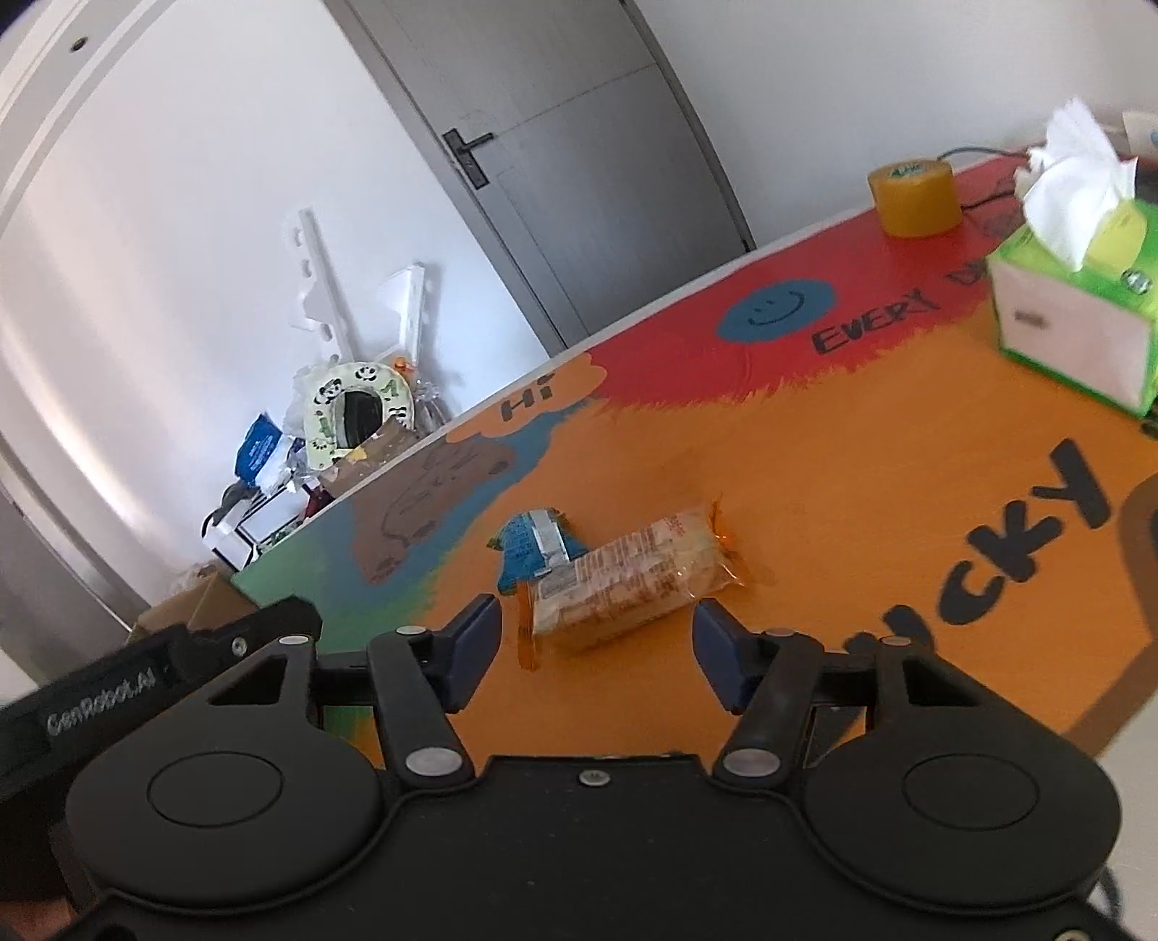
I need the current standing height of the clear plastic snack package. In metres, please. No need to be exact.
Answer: 0.03 metres
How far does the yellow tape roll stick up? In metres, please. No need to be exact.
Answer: 0.05 metres
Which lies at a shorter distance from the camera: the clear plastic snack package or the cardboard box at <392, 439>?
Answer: the clear plastic snack package
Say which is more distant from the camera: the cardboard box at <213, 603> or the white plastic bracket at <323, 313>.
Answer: the white plastic bracket
